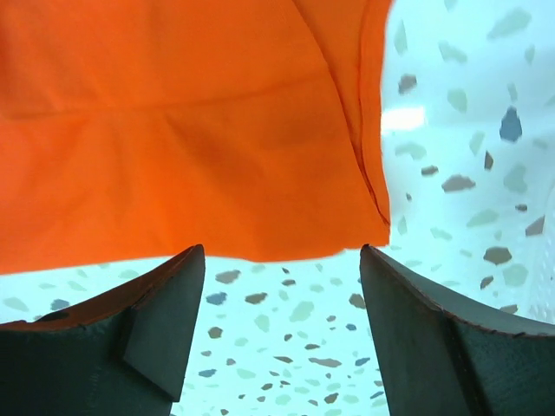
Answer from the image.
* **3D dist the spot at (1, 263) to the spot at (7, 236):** 3.2 centimetres
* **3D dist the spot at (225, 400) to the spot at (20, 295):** 21.6 centimetres
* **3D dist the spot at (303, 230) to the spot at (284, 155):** 5.6 centimetres
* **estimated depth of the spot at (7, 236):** 24.5 centimetres
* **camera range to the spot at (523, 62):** 18.2 centimetres
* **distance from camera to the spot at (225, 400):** 35.3 centimetres
